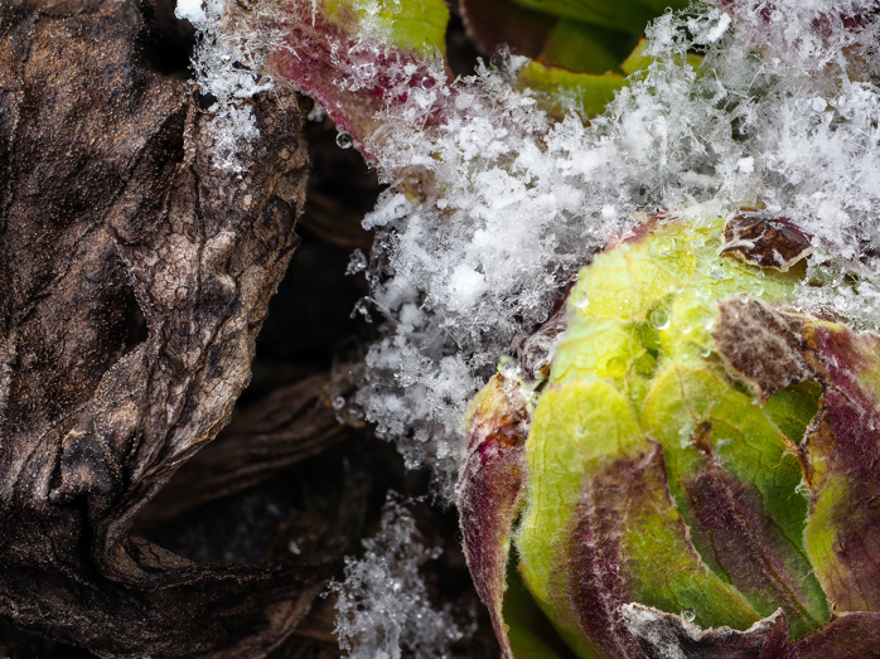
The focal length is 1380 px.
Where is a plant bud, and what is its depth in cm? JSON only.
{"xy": [731, 514], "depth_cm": 6.0}
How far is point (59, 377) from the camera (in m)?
0.07
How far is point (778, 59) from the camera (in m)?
0.07
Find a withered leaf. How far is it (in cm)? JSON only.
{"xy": [252, 447], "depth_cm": 7.7}
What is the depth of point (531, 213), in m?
0.07
